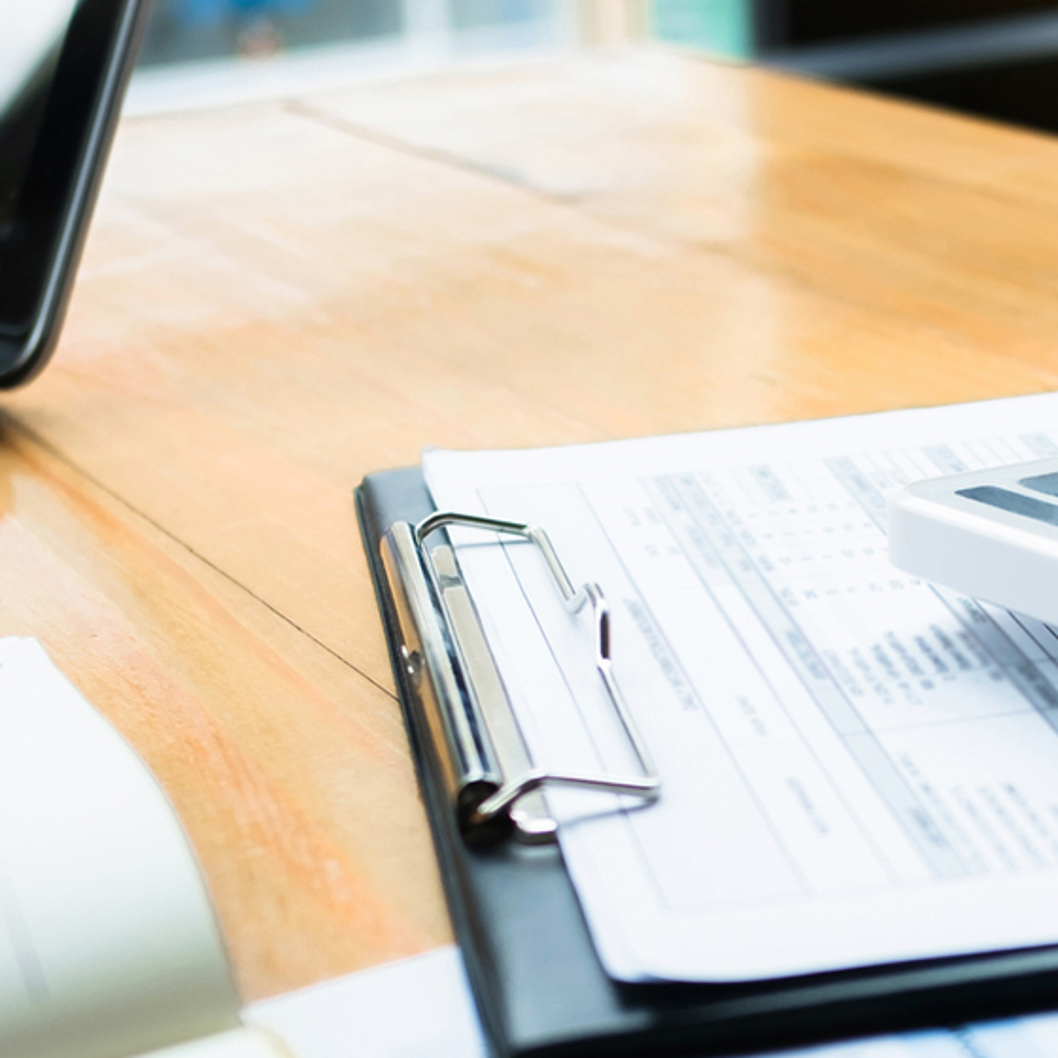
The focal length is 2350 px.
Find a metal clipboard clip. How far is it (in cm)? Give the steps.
Pixel: (482, 690)
Edges: (427, 520), (554, 836)
Span in pixels = sqrt((554 - 427)^2 + (836 - 520)^2) = 341 px
Real span ≈ 5.4 cm
Distance from the camera = focal length * real span / span in pixels = 2350 * 5.4 / 341 = 37.2 cm
